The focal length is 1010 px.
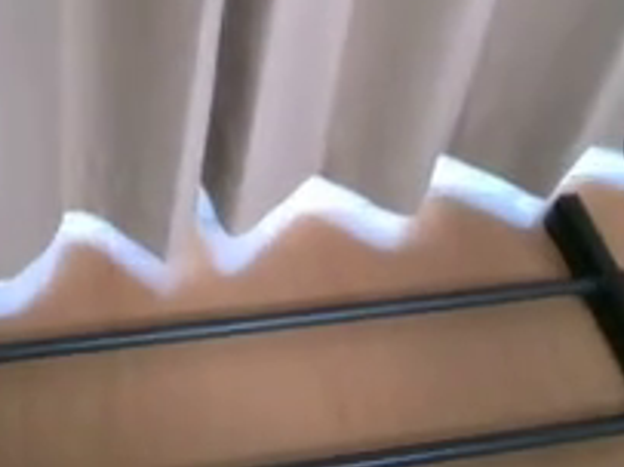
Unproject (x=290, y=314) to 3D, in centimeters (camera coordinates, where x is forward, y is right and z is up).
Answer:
(105.8, -2.5, -8.3)

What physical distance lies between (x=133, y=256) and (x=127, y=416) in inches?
7.62

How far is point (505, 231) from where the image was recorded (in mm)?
1200

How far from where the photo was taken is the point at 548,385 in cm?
106.7

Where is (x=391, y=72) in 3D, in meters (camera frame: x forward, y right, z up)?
(0.993, 0.076, 0.160)

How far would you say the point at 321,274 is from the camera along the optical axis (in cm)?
111.5

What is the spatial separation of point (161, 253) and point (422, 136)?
0.967ft

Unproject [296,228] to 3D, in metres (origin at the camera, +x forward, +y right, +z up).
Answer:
(1.153, -0.020, 0.007)

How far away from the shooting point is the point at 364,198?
1136 mm

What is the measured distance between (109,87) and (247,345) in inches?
11.88

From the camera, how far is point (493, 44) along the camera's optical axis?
107.0cm

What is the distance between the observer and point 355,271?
1.126 m

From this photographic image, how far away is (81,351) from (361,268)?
1.063 feet

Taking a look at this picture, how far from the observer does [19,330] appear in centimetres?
100.1

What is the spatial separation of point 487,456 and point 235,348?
0.863ft

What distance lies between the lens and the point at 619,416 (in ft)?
3.420

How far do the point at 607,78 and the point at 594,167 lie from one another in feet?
0.756

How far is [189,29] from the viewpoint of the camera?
834 mm
